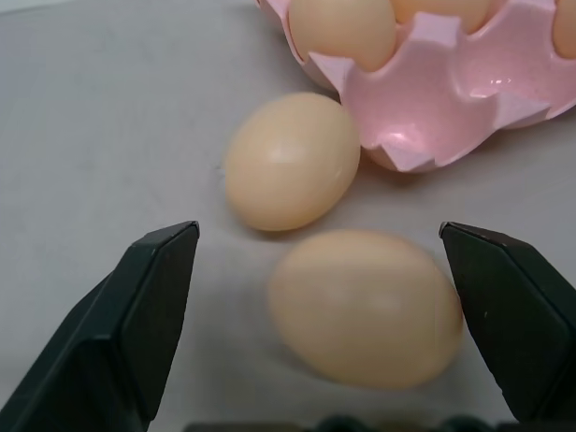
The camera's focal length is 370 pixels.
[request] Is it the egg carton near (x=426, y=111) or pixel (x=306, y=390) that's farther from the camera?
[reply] the egg carton near (x=426, y=111)
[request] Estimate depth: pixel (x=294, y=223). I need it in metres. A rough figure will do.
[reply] 0.11 m
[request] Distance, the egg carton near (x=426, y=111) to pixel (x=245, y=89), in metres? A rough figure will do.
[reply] 0.07 m
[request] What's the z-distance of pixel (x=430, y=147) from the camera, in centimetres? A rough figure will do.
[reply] 13 cm
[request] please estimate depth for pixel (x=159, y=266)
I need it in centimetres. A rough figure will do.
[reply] 7 cm
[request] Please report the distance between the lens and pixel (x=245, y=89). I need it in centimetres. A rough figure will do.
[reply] 15 cm
